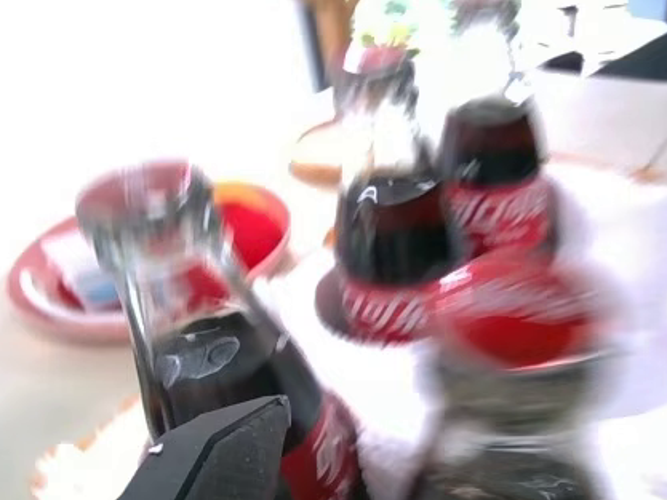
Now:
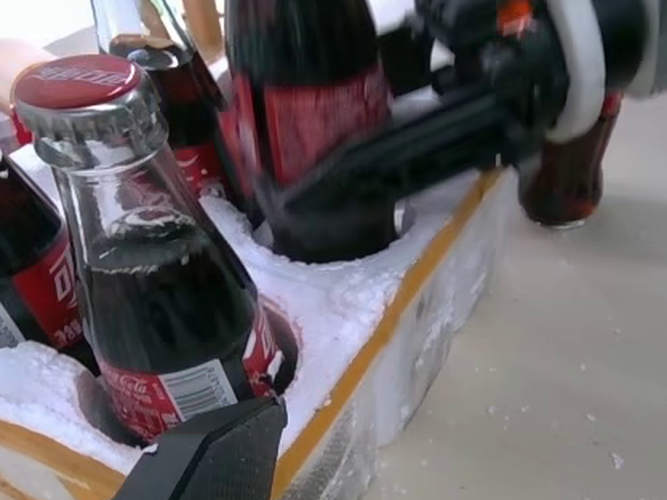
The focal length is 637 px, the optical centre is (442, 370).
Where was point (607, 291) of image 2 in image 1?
out of view
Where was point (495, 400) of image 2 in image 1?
out of view
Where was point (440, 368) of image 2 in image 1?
out of view
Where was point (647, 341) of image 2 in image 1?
out of view
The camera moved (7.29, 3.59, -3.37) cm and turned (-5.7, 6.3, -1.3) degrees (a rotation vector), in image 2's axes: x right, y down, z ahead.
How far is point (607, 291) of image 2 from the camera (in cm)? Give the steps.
Match in image 1: out of view, so can't triangulate
Depth ≈ 36.5 cm
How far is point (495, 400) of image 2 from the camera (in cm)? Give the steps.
Match in image 1: out of view, so can't triangulate
Depth ≈ 30.9 cm
